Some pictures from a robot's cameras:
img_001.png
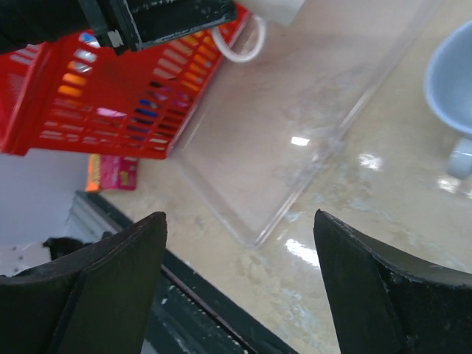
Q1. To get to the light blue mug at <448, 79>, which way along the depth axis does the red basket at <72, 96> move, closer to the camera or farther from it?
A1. closer

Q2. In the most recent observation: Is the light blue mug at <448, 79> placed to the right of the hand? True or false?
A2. True.

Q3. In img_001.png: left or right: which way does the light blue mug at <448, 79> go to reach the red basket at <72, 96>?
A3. left

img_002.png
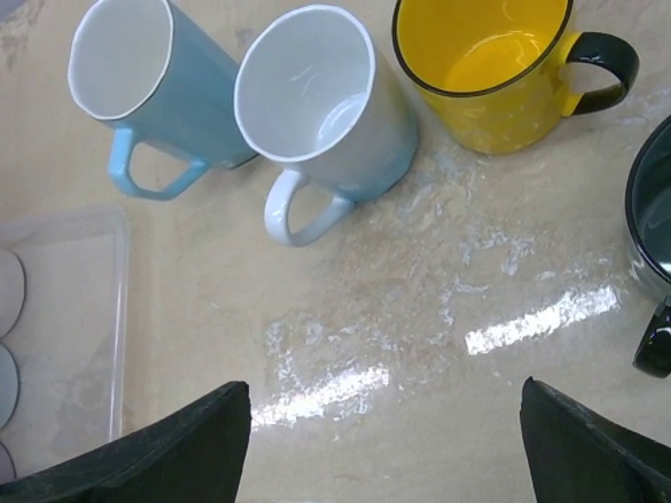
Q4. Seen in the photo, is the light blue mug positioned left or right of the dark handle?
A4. left

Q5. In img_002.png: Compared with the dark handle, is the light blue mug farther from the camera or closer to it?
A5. farther

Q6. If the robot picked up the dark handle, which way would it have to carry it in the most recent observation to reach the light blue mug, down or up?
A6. up

